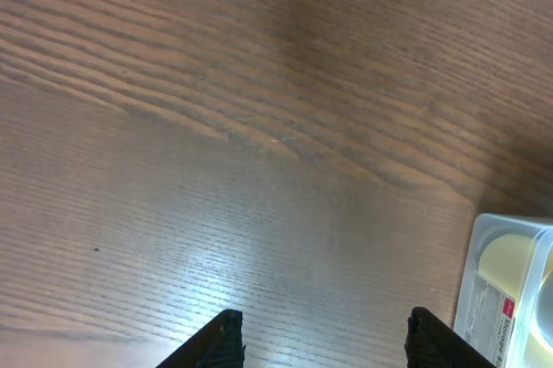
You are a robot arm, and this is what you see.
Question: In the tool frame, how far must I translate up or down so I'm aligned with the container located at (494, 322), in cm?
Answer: Go 12 cm down.

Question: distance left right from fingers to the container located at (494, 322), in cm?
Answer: Looks like 13 cm to the right.

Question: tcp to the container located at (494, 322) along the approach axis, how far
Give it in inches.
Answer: That'd be 5 in.

